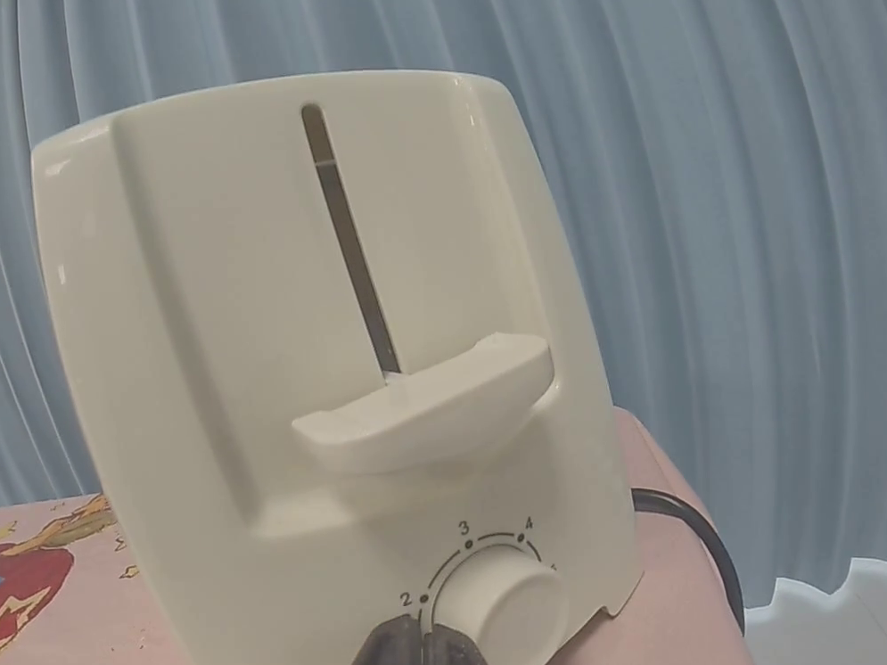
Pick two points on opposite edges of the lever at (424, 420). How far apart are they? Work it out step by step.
True size ≈ 4.5 cm
Opposite edges: (320, 461), (554, 371)
Size in the image = √((554 − 320)² + (461 − 371)²) = 251 px
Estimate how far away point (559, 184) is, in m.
0.721
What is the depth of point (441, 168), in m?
0.094
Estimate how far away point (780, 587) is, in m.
0.874
